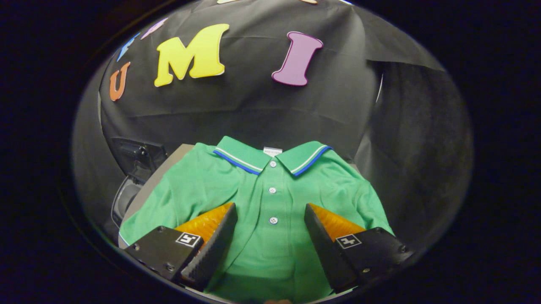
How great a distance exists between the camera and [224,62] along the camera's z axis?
36.8 centimetres

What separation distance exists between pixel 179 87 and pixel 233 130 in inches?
13.63

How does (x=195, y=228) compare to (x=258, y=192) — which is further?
(x=258, y=192)

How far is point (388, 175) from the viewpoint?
1.104ft

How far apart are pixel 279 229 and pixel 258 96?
500 mm

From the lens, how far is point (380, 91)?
0.335 m

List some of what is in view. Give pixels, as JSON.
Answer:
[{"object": "green polo shirt", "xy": [270, 185]}, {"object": "dark machine", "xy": [135, 164]}, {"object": "desk", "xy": [158, 179]}]

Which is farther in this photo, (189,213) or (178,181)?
(178,181)

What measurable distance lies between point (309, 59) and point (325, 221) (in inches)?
21.73

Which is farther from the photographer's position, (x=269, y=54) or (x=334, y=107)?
(x=334, y=107)

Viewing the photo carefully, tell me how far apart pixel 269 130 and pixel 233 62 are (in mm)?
362

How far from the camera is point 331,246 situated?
0.062 meters

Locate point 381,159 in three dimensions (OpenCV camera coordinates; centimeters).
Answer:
(38.4, 2.4, 37.7)

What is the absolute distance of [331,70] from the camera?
0.384 meters

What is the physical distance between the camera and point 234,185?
0.154 metres

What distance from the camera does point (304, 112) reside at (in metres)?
0.527

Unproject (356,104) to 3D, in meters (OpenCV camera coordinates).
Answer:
(0.315, -0.216, 0.420)

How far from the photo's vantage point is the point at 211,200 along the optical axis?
13.0 centimetres
